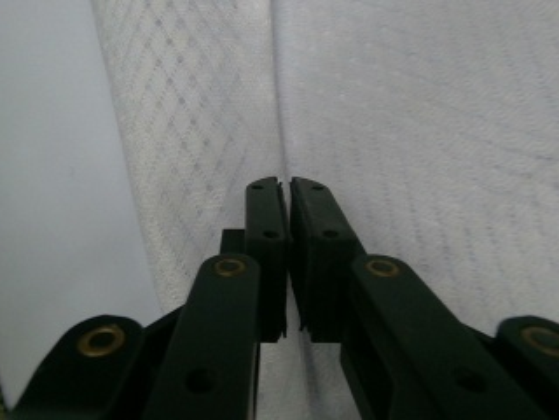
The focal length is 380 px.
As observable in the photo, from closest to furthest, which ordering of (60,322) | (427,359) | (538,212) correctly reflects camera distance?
(427,359) → (538,212) → (60,322)

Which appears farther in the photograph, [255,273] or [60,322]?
[60,322]

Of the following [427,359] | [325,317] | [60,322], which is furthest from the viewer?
[60,322]

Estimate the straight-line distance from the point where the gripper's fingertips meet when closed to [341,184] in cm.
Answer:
2.7

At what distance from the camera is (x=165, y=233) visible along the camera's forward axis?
134mm

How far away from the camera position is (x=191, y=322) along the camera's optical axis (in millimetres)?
59

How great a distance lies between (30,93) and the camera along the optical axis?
163 mm

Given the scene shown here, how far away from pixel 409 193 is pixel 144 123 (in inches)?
3.90

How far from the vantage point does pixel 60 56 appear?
163mm

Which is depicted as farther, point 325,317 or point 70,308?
point 70,308

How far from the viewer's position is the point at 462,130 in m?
0.122

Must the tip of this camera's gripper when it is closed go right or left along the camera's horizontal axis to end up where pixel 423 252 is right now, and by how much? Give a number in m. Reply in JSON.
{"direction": "right", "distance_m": 0.041}

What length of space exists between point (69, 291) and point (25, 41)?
0.397 feet

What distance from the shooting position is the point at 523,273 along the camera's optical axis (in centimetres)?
11.1

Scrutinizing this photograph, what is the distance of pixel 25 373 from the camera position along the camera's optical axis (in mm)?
133

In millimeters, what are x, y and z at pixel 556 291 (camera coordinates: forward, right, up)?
(108, 76, -22)

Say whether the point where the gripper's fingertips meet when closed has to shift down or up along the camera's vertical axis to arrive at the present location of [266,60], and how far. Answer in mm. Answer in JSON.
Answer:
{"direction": "up", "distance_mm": 58}

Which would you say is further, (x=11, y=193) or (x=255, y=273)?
(x=11, y=193)

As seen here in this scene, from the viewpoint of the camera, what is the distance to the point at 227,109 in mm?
140

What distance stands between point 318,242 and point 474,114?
0.254 feet

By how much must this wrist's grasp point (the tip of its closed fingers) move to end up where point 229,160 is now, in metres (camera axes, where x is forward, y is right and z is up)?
(0.020, -0.021, 0.019)

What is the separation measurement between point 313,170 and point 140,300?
0.075 m

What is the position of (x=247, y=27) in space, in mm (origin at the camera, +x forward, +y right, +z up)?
(142, -12, 69)

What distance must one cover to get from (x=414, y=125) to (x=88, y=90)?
0.130 m

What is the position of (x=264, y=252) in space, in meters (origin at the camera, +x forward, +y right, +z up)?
(0.080, -0.003, -0.009)

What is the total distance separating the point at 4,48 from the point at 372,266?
0.199 metres

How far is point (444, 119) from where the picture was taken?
12.4 cm
